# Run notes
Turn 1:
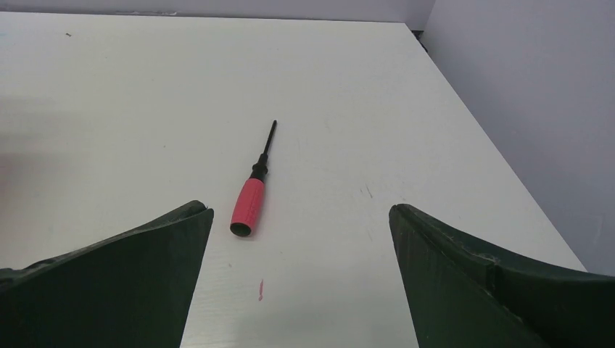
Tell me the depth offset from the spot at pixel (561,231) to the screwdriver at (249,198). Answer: Something like -5.7cm.
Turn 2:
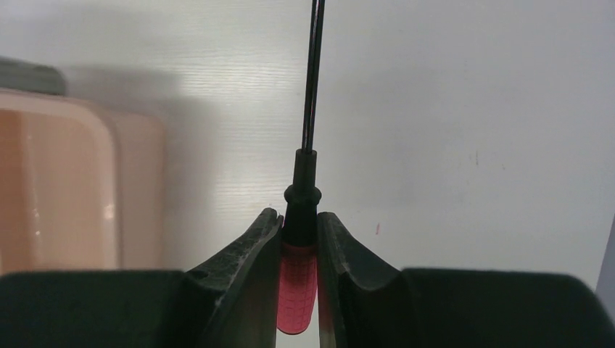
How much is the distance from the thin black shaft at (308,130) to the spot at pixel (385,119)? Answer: About 25.3cm apart.
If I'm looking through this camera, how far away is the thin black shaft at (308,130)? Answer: Estimated at 13.0cm.
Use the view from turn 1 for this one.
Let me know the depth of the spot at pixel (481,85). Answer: The camera is 45.8cm from the spot at pixel (481,85).
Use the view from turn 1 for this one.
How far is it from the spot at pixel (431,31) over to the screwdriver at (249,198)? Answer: That's roughly 50.7cm.
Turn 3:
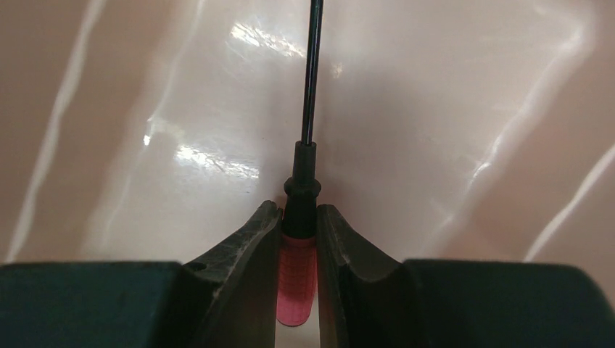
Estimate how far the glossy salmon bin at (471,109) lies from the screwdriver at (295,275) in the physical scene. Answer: The distance is about 10.8cm.
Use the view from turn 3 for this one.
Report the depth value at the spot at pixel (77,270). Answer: I'd estimate 3.3cm.
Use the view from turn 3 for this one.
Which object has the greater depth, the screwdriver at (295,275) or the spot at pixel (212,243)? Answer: Looks like the spot at pixel (212,243).
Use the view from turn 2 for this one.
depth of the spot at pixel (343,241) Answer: It's about 9.5cm away.
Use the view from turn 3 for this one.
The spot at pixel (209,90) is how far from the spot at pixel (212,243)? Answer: The distance is about 7.5cm.
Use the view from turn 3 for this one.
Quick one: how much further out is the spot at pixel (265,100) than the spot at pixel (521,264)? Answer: Depth difference is 10.3cm.
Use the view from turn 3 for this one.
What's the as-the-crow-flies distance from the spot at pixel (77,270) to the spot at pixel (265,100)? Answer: It's about 11.3cm.
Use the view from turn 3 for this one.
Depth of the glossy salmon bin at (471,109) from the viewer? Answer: The camera is 14.0cm from the glossy salmon bin at (471,109).
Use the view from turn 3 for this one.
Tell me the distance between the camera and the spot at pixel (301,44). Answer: It's 13.3cm away.
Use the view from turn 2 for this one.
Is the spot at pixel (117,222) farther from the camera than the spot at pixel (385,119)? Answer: No.
